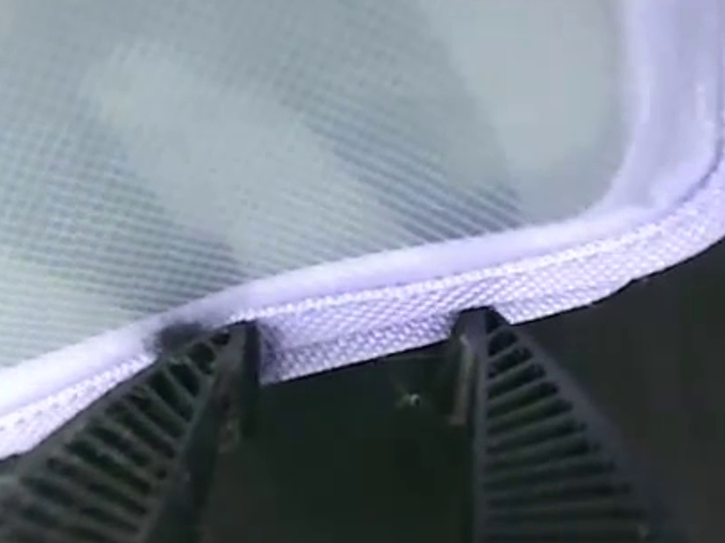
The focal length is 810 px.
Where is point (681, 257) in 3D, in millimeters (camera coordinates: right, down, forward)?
(50, -2, 133)

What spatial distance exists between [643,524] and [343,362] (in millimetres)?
55

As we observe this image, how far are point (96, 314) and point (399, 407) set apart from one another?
0.05 meters

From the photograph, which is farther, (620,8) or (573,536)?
(620,8)

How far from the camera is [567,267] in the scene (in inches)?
5.16

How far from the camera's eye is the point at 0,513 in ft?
0.29

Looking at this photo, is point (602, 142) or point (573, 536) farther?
point (602, 142)

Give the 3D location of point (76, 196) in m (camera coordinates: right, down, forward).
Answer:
(-0.047, -0.012, 0.130)

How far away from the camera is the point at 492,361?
116 millimetres

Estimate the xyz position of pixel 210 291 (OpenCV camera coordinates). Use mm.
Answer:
(-25, 3, 132)

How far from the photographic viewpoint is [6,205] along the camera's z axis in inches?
5.11

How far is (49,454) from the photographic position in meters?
0.10

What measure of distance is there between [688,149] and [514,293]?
0.04m

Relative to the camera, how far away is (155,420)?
0.11 m

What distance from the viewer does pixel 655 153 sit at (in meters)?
0.13

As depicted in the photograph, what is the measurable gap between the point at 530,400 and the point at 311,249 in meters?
0.04

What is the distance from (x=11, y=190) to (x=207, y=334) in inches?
1.63

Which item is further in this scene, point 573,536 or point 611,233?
point 611,233

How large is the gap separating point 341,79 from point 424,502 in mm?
76

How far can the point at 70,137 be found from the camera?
129 millimetres

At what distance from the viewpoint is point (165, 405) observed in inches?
4.27
